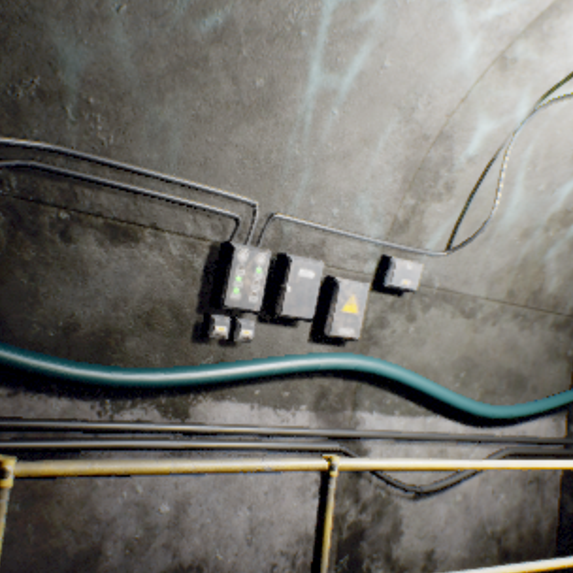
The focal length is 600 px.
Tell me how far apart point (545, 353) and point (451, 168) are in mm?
2178

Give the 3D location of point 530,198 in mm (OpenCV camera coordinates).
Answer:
(1843, -661, 4656)

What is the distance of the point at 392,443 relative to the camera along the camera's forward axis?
14.6ft

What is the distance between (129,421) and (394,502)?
221 centimetres

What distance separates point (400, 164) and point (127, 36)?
6.32 feet

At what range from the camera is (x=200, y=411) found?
361cm

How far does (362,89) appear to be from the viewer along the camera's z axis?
11.6 ft

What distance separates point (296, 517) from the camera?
3986 mm

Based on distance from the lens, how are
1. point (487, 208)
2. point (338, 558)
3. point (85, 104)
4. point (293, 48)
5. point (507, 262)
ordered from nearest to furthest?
point (85, 104), point (293, 48), point (338, 558), point (487, 208), point (507, 262)

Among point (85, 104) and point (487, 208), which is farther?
point (487, 208)

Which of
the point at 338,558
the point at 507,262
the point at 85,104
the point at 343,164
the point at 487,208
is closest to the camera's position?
the point at 85,104

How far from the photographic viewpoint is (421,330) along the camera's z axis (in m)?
4.57

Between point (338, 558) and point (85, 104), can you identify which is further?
point (338, 558)

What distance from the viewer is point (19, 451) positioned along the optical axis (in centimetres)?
287

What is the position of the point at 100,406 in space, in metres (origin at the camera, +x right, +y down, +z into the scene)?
(-1.02, 0.65, 3.25)

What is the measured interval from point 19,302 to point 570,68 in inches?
139

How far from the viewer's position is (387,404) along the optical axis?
4.42 meters

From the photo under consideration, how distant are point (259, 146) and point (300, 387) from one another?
1588 mm

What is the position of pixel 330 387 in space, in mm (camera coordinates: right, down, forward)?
(297, 693, 4141)

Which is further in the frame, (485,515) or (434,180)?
(485,515)

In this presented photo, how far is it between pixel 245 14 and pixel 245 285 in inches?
57.8

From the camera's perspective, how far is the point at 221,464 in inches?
82.3

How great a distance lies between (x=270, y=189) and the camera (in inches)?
144
